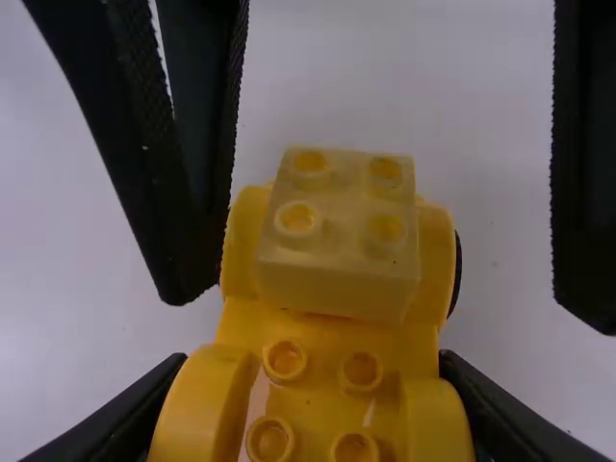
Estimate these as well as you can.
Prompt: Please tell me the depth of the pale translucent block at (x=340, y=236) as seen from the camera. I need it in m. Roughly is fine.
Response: approximately 0.08 meters

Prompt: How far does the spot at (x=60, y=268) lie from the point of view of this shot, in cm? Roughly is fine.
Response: approximately 13 centimeters

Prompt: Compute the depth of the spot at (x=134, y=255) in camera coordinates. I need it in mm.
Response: approximately 133 millimeters

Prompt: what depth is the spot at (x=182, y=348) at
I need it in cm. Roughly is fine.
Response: approximately 11 centimeters

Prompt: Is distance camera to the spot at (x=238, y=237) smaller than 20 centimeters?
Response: yes

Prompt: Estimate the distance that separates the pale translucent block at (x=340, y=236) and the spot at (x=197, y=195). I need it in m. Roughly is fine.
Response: approximately 0.03 meters

